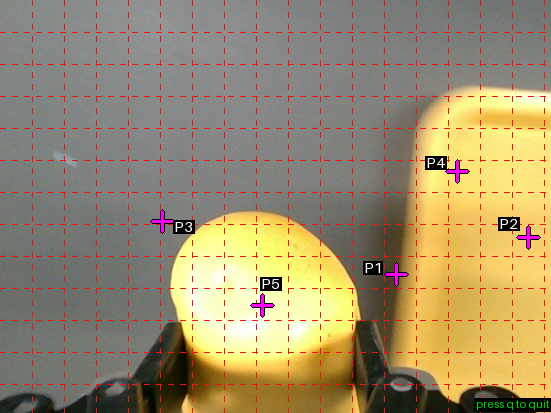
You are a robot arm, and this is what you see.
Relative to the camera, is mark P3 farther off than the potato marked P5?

Yes.

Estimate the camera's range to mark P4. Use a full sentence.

The depth of mark P4 is 12.3 in.

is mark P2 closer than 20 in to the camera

Yes.

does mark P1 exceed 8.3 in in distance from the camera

Yes.

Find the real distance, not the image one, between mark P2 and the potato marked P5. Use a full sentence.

The real-world distance between mark P2 and the potato marked P5 is approximately 10.0 in.

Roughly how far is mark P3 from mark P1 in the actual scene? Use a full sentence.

A straight line from mark P3 to mark P1 would be 6.7 in long.

